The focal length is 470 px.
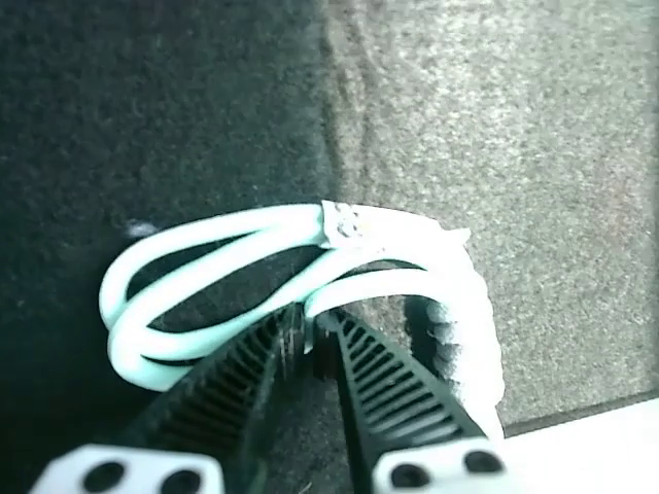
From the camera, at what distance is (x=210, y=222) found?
5.49 inches

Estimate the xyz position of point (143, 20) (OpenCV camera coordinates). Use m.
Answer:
(-0.050, -0.062, 0.132)

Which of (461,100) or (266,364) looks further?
(461,100)

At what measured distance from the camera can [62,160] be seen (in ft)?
0.430

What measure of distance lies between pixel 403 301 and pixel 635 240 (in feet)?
0.356

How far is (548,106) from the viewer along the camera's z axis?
17.2 centimetres

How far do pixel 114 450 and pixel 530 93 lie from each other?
0.550ft

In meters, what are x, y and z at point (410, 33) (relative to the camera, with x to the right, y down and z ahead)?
(0.028, -0.068, 0.154)

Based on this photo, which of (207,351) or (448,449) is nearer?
(448,449)

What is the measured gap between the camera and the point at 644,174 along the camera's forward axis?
188 mm

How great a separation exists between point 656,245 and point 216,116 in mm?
184

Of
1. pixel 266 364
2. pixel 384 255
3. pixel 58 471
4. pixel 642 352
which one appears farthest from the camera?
pixel 642 352

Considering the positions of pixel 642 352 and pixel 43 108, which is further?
pixel 642 352

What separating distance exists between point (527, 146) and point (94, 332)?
0.521 feet

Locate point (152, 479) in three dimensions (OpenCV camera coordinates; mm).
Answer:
(-27, 37, 73)

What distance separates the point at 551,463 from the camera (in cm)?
18.9

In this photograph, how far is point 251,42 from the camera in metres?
0.140

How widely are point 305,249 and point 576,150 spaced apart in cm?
11.3

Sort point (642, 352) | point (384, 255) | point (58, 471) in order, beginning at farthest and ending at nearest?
point (642, 352) > point (384, 255) > point (58, 471)

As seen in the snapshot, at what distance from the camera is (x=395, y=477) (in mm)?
74

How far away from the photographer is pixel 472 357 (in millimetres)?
153

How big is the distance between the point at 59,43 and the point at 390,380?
0.123 metres

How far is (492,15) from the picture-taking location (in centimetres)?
16.2
